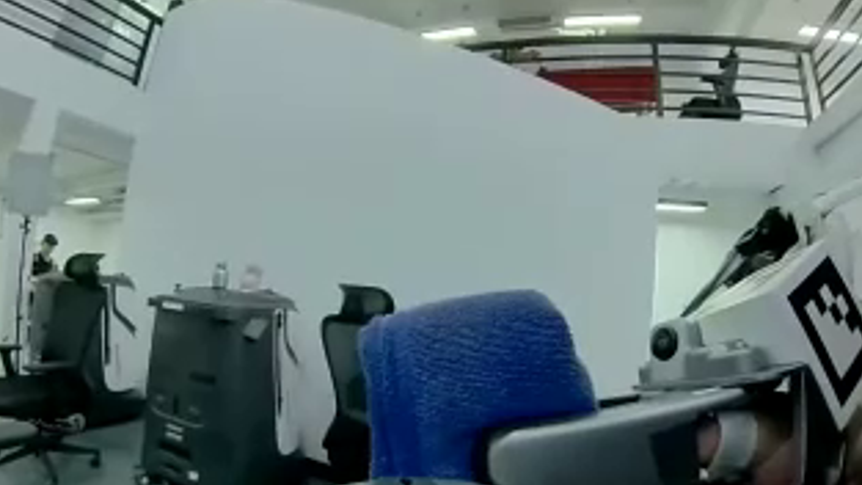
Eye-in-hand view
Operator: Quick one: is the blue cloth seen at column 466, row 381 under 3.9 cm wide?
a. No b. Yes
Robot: a
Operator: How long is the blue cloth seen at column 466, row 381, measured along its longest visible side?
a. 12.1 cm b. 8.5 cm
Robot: b
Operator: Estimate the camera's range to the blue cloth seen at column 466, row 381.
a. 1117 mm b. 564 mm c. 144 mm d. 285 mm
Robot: c
